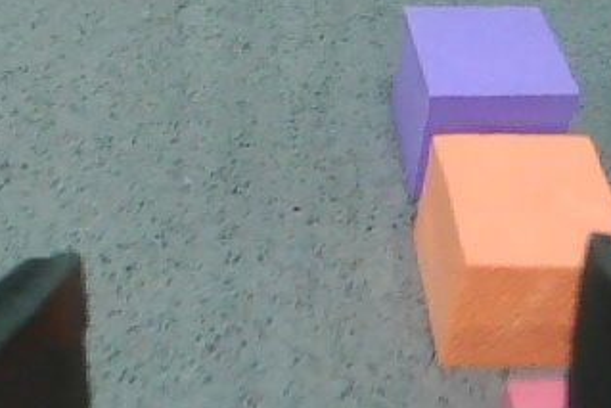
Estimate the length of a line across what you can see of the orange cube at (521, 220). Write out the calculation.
Physical size: about 8.2 cm
Endpoints: (521, 135), (521, 364)
Size in the image = 364 - 135 = 229 px
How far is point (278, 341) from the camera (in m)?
0.34
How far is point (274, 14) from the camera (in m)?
0.50
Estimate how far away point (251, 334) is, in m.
0.34
